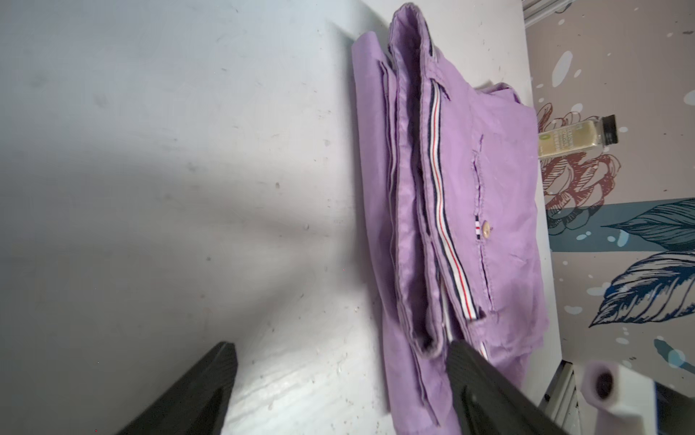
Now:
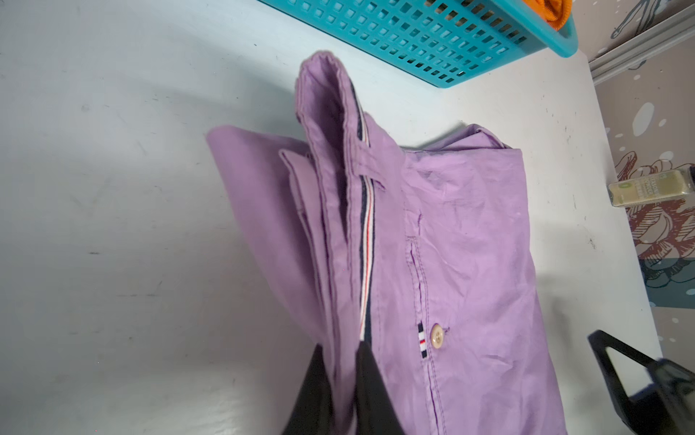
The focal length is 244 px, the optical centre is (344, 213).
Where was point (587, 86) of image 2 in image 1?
[519, 28]
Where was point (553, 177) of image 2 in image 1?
hidden
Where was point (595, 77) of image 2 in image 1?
[526, 18]
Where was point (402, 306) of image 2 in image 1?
moved
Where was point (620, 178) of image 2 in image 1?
[539, 130]
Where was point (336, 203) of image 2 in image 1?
moved
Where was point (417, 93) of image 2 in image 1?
out of view
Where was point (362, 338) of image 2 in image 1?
moved
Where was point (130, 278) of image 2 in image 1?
out of view
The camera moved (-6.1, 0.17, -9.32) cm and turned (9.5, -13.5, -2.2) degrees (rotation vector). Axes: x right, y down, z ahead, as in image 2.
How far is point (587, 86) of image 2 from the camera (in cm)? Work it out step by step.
In image 1: (519, 28)
Lens distortion: small, but non-square pixels can throw off triangulation
Depth by eye ≈ 52.9 cm
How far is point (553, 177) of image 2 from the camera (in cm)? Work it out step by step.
In image 1: hidden, so can't triangulate
Depth by eye ≈ 36.8 cm
